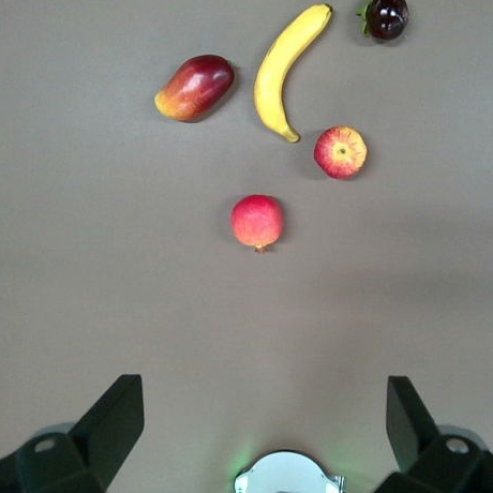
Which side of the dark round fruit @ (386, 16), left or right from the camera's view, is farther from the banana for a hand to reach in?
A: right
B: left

A

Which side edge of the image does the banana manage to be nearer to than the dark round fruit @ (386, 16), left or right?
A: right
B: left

B

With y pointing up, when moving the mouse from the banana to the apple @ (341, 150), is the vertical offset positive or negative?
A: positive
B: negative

B

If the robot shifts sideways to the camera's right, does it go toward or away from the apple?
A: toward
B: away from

A

